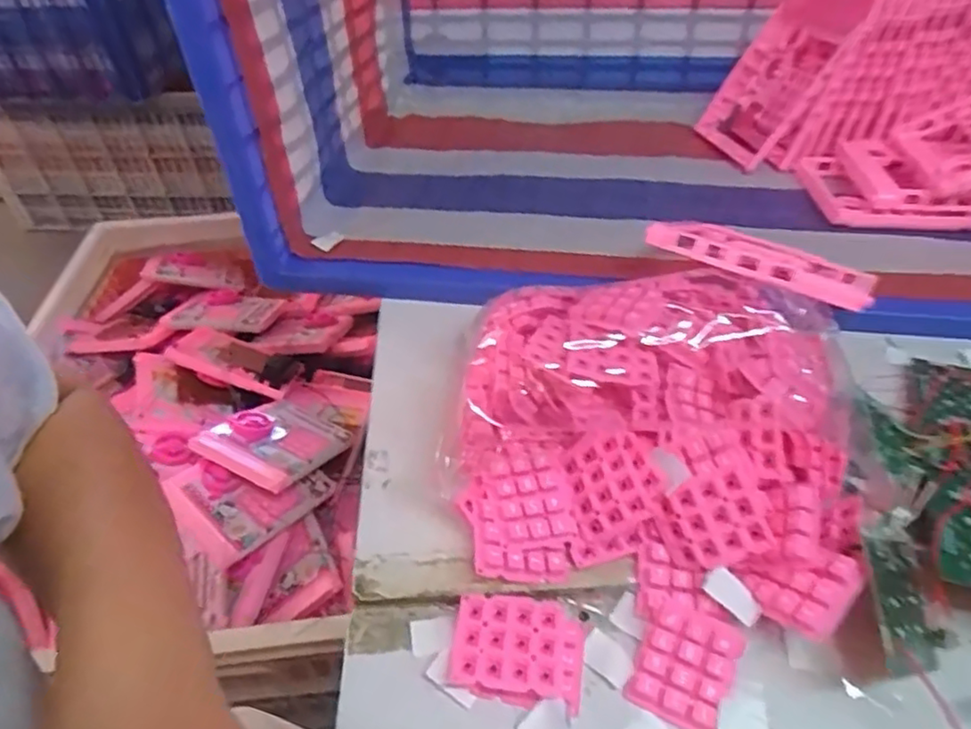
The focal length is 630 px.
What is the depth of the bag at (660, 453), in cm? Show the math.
Edge pixels: (456, 500), (859, 502)
Real size ~ 26.4 cm
Size in pixels = sqrt((859 - 456)**2 + (502 - 500)**2) = 403 px
Distance = focal length * real size / size in pixels = 630 * 26.4 / 403 = 41.3 cm
